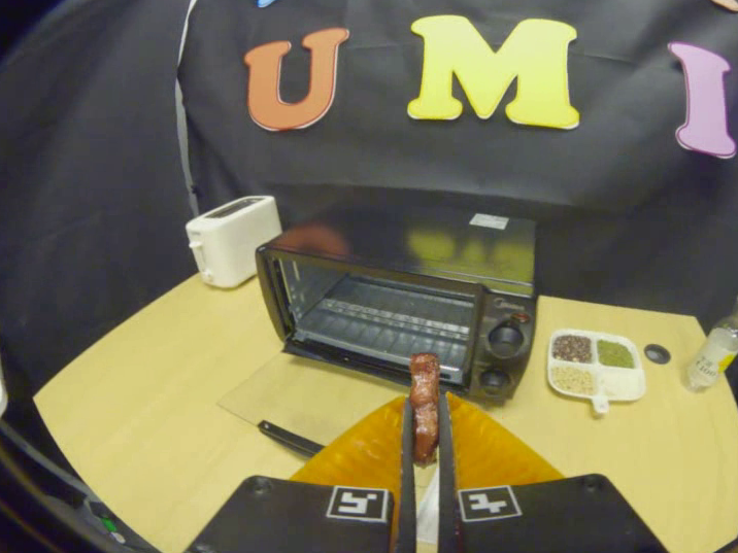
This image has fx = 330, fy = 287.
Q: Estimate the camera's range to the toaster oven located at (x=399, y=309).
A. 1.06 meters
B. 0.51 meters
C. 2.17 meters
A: B.
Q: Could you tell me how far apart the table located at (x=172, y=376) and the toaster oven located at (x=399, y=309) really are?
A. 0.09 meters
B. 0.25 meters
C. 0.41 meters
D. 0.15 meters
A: C.
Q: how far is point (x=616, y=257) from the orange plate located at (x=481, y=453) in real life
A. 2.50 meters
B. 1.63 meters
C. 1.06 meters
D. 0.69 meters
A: D.
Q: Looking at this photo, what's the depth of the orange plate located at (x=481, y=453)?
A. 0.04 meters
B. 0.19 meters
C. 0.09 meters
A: C.
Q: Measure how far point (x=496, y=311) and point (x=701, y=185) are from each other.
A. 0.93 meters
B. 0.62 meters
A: B.
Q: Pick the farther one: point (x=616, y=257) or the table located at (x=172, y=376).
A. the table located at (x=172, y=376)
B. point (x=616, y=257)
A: B.
